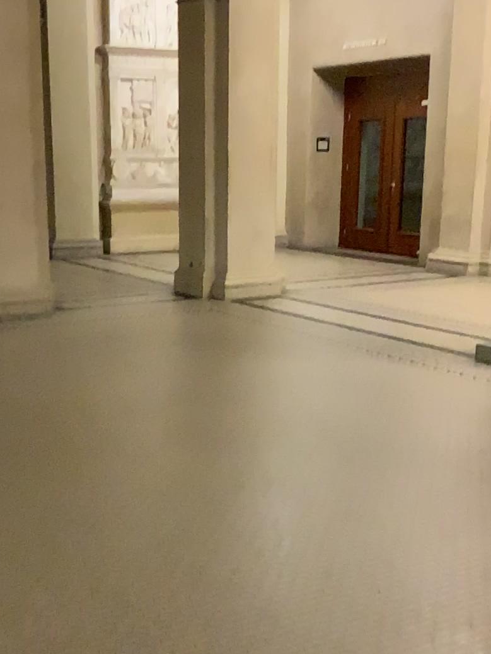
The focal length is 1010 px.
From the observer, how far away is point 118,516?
4104 mm

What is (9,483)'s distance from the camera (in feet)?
14.6

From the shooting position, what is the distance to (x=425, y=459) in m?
4.89

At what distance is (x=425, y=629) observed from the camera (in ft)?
10.4

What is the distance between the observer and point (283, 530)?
3979mm

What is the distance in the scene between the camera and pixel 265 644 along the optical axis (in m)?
3.06
